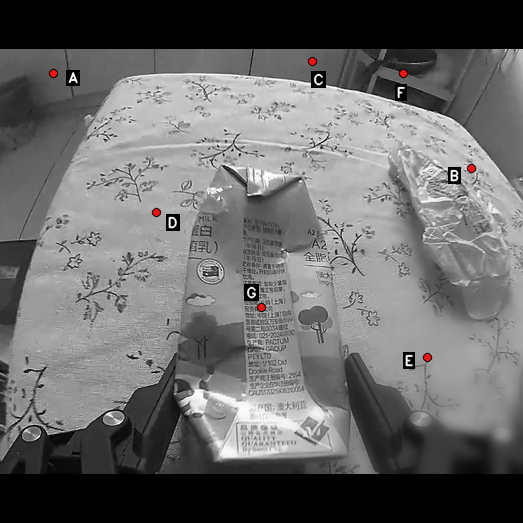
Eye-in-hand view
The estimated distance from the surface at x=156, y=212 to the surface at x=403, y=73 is 101.3 centimeters.
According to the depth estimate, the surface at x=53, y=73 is 80.4 centimeters from the camera.
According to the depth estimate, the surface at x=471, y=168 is 28.5 centimeters from the camera.
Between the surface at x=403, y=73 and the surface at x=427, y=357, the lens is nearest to the surface at x=427, y=357.
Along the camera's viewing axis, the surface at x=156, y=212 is 17.4 centimeters out.
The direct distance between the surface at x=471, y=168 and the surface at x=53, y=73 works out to 136.5 centimeters.
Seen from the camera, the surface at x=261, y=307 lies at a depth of 10.9 centimeters.
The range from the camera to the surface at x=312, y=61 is 97.8 centimeters.
